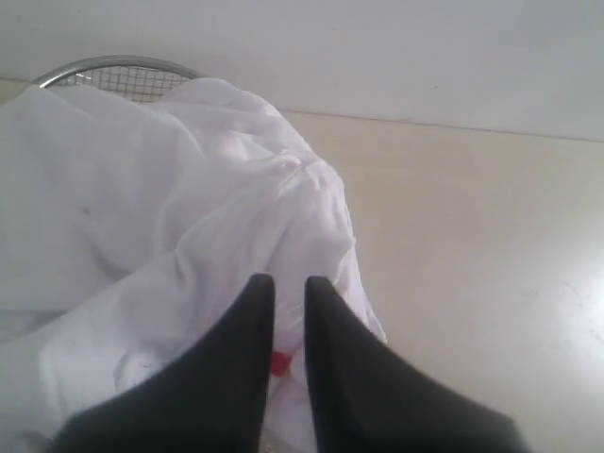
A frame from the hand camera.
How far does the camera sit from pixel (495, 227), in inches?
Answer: It's roughly 21.1 inches from the lens.
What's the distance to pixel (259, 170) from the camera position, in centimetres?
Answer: 23.8 centimetres from the camera.
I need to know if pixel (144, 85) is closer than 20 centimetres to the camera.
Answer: nope
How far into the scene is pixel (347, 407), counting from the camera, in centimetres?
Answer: 7.2 centimetres or so.
